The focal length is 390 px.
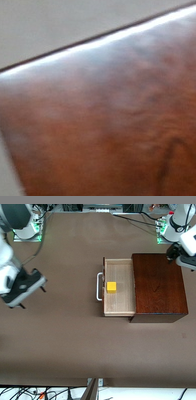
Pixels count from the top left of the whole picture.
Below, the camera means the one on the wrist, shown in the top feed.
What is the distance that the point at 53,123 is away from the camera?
1.242 feet

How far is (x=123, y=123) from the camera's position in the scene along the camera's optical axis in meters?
0.369

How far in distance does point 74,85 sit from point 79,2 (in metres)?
0.238

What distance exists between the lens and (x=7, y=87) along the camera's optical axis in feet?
1.258

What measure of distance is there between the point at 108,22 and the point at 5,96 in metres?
0.240

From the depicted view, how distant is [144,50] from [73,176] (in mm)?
137

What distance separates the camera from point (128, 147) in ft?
1.212

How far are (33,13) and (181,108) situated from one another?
309 millimetres

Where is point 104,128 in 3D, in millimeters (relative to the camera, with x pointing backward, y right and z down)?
(-372, 7, 29)

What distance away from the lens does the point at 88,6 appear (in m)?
0.577

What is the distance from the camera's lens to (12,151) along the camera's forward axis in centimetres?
38.6

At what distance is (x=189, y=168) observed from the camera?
36.2 cm

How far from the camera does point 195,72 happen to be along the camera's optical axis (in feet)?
1.172

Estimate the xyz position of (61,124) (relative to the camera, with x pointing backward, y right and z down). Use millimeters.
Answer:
(-377, -33, 25)
